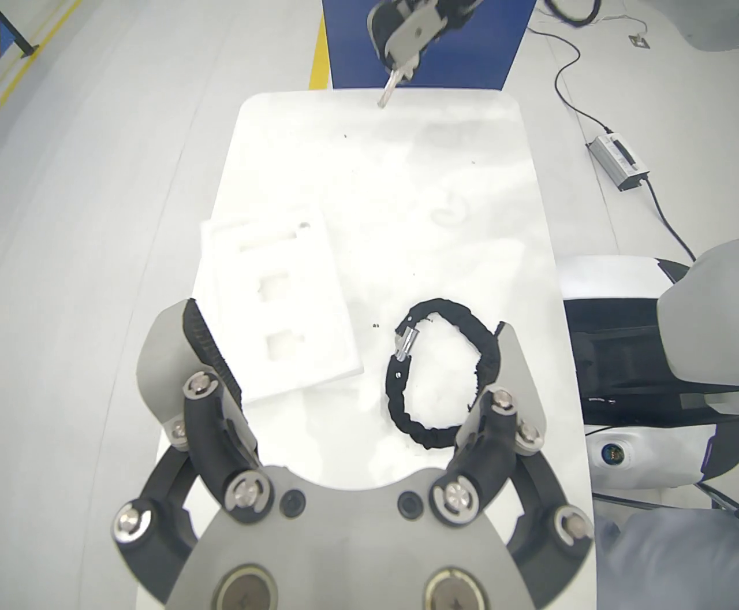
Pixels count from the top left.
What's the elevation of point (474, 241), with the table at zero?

It's 0.0 inches up.

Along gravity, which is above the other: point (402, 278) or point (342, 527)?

Point (342, 527) is higher.

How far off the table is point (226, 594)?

It's 13.8 inches up.

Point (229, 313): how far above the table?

It's 1.3 inches up.

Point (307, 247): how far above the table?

It's 1.2 inches up.

